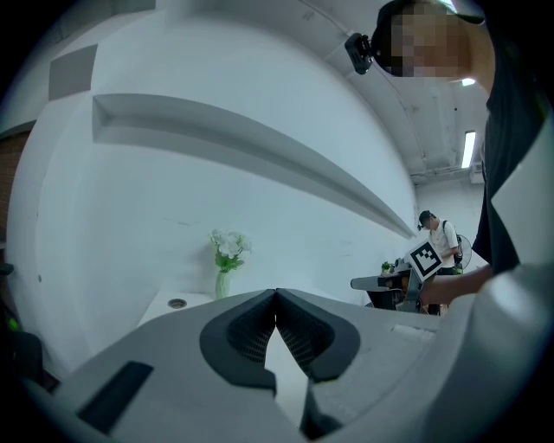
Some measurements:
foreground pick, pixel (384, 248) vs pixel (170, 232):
pixel (170, 232)
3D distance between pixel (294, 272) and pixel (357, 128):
134.1 centimetres
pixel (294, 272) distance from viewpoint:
71.2 centimetres
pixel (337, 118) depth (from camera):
78.1 centimetres
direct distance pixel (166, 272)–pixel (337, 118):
137.2 centimetres
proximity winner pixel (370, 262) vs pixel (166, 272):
pixel (166, 272)
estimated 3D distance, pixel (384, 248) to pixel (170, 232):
220.4 centimetres
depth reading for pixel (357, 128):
95.0 centimetres
